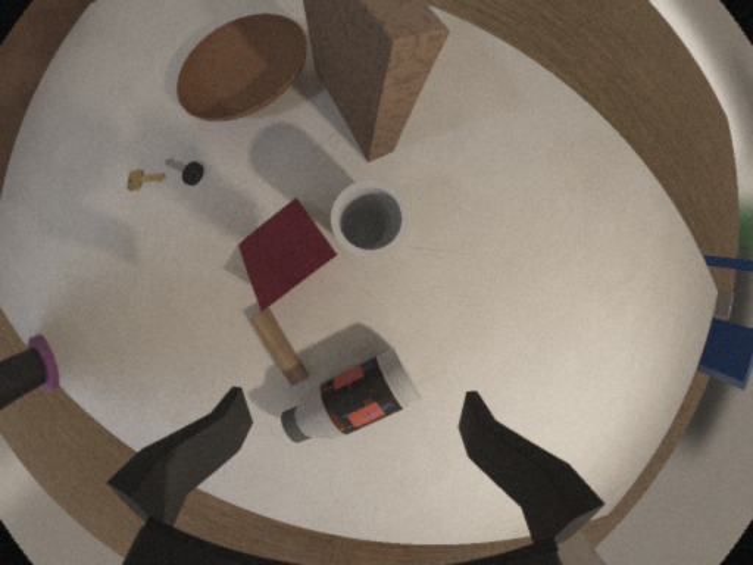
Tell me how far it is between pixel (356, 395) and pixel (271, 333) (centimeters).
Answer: 8.4 cm.
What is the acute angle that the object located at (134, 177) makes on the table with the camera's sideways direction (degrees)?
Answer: 5°.
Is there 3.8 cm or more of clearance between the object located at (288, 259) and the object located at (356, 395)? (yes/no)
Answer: Yes.
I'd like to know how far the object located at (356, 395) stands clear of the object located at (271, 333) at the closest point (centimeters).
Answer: 0.9 cm.
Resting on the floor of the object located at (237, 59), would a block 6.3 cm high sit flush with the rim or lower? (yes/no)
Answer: No.
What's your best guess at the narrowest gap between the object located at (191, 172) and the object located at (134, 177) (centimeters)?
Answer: 0.8 cm.
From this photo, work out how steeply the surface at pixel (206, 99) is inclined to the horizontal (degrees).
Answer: 43°.
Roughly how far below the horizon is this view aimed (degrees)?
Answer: 81°.
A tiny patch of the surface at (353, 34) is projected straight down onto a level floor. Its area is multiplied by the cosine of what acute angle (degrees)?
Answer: 90°.
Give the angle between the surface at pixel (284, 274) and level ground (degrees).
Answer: 36°.
